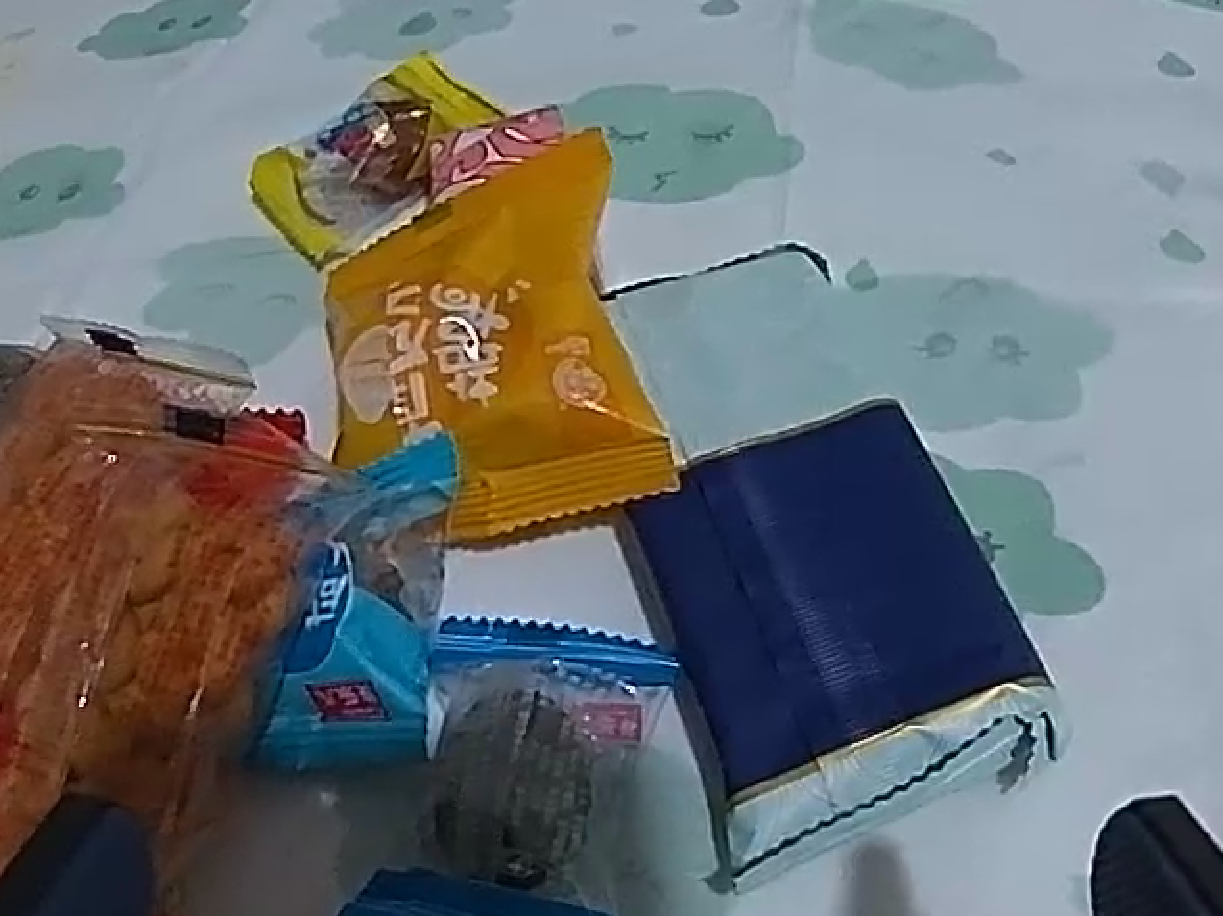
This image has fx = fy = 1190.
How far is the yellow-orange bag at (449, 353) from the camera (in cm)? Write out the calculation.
True size ≈ 5.0 cm
Endpoints: (338, 378), (609, 319)
Size in the image = √((609 - 338)² + (378 - 319)²) = 277 px
Distance from the camera = focal length × true size / size in the image = 1190 × 5.0 / 277 = 21.5 cm
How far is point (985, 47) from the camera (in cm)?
31.1
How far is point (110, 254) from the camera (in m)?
0.289
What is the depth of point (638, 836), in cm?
18.1
